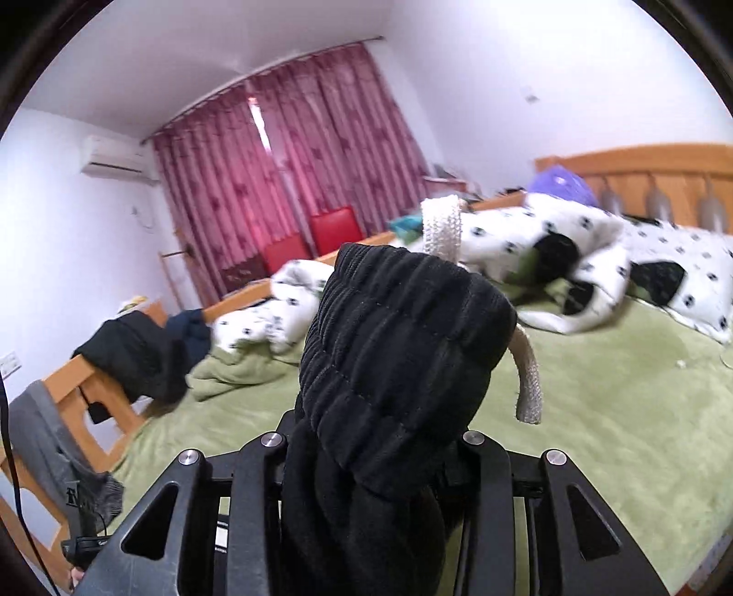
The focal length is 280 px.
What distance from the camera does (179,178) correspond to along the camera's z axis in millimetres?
2051

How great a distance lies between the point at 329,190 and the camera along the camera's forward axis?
228.3 centimetres

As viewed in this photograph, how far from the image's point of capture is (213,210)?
7.185ft

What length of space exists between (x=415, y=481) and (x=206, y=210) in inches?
110.59

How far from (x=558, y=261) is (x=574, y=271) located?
0.06 meters

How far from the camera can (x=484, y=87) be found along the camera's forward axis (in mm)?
1245

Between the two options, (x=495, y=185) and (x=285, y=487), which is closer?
(x=285, y=487)

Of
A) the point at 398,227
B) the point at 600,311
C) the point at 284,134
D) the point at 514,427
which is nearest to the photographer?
the point at 514,427

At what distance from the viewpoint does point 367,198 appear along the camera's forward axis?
92.41 inches

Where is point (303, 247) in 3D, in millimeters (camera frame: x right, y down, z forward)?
(-572, -550, 2294)

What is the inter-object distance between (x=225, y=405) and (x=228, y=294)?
1890 mm

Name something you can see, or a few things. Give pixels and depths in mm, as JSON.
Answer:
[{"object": "ribbed waistband", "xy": [399, 330], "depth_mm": 71}]

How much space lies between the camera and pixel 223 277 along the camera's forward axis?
2351 millimetres

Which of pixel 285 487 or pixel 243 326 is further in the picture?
pixel 243 326

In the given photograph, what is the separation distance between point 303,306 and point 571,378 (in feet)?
2.38

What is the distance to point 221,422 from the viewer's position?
689mm

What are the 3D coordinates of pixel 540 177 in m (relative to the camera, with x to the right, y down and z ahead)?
(0.767, -0.612, 1.007)

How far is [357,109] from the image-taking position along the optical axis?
2.10 m
